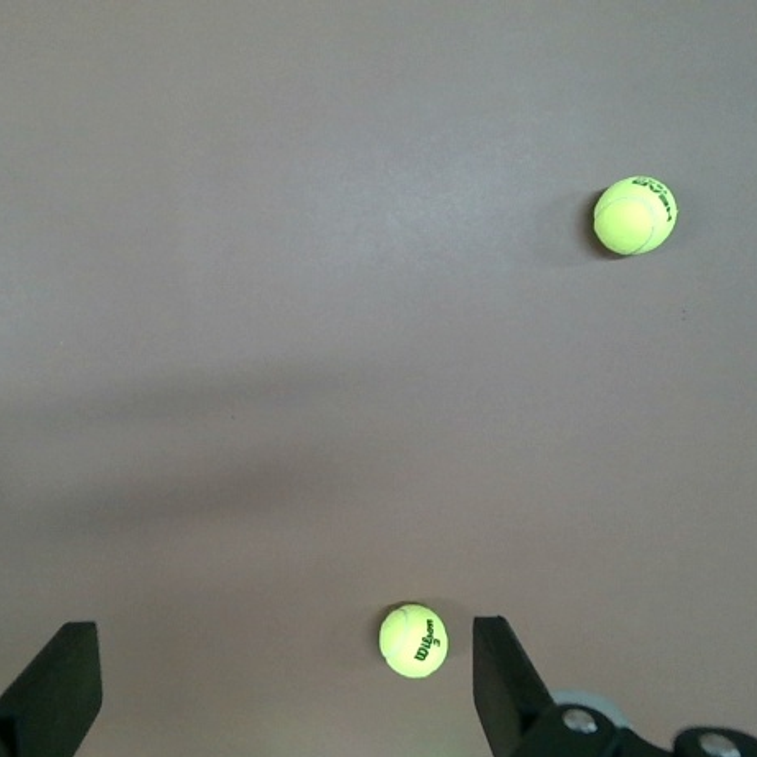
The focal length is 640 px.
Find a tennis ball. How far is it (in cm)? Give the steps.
Location: (637, 212)
Edge pixels: (636, 176), (636, 253)
Size in the image = 253 - 176 = 77 px
True size ≈ 6.6 cm
Depth = focal length × true size / size in the image = 640 × 6.6 / 77 = 54.9 cm
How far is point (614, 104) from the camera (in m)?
0.58
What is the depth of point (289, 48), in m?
0.57
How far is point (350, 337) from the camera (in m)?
0.62
